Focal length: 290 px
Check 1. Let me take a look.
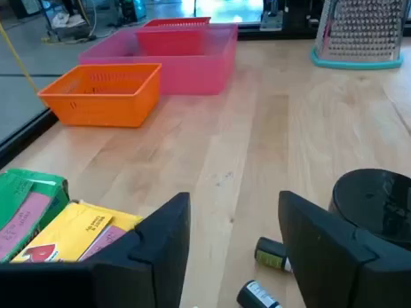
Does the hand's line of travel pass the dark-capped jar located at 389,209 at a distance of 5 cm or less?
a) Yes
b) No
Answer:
b)
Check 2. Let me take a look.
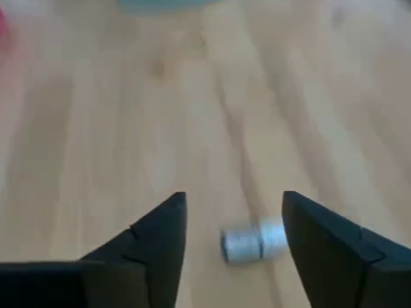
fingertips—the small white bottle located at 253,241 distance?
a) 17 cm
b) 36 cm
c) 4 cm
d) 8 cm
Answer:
d)
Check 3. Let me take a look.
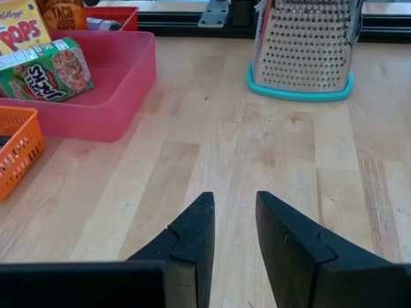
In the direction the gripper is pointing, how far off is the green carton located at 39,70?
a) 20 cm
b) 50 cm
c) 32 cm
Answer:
c)
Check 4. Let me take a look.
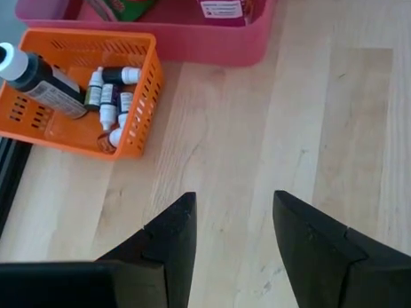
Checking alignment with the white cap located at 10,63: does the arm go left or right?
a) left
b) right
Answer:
a)
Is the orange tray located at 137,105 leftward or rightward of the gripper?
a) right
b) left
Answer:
b)
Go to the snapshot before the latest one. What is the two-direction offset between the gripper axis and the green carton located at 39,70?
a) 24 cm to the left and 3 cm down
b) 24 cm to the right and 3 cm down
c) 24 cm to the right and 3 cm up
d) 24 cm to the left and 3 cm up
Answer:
d)
